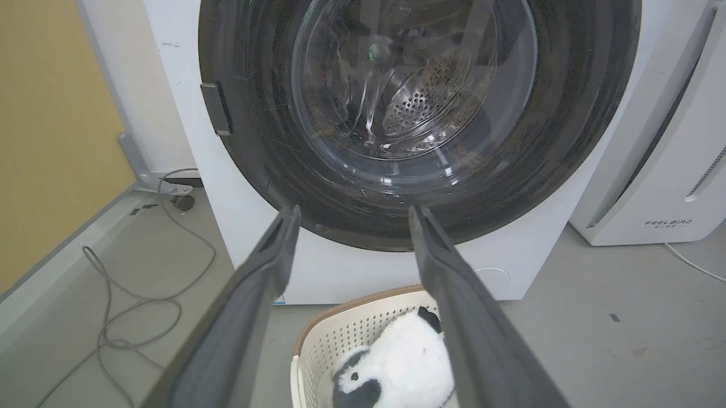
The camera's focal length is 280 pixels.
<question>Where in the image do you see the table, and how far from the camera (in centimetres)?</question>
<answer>can't see any table</answer>
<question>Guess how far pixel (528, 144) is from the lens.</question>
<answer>about 37.0 cm</answer>
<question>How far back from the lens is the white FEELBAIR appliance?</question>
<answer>about 62.7 cm</answer>
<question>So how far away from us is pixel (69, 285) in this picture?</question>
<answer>about 69.5 cm</answer>
